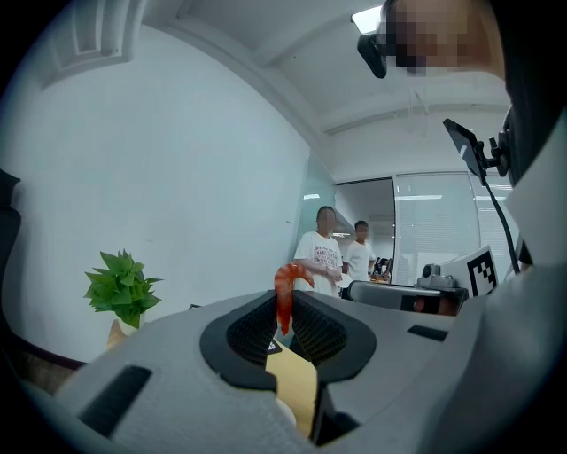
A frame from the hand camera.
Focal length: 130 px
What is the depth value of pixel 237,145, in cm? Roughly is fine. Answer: I'd estimate 89 centimeters.
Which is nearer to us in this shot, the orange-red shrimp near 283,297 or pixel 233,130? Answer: It looks like the orange-red shrimp near 283,297 is nearer.
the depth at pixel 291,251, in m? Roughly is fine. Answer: About 1.36 meters from the camera.
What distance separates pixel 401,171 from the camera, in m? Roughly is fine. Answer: It's roughly 1.41 meters from the lens.
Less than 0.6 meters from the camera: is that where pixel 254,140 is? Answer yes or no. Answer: no
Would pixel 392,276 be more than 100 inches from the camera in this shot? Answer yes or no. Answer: no
